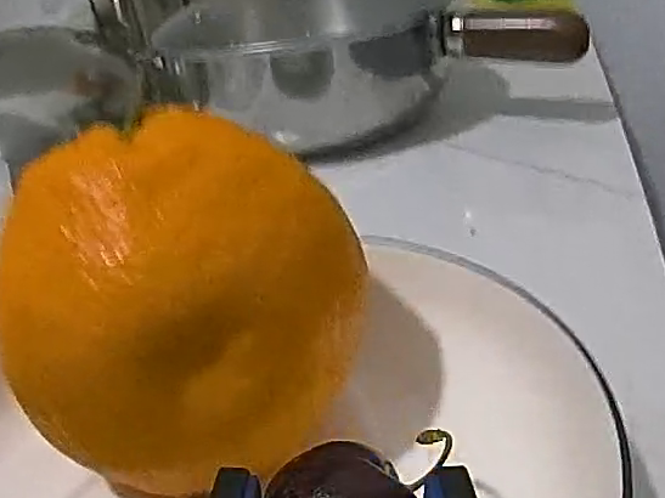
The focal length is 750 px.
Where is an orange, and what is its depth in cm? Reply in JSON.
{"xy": [178, 278], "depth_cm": 14.3}
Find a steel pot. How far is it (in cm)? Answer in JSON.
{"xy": [333, 58], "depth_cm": 32.5}
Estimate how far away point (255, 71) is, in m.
0.330
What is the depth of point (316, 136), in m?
0.351
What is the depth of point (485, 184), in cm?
32.5
